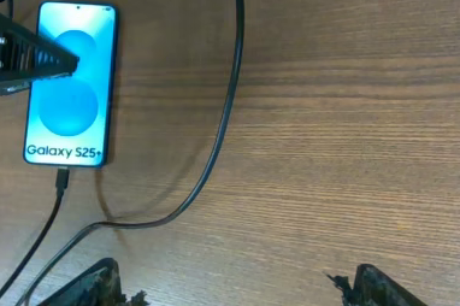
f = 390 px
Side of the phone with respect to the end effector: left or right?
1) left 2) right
1

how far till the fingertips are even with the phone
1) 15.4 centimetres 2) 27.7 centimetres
2

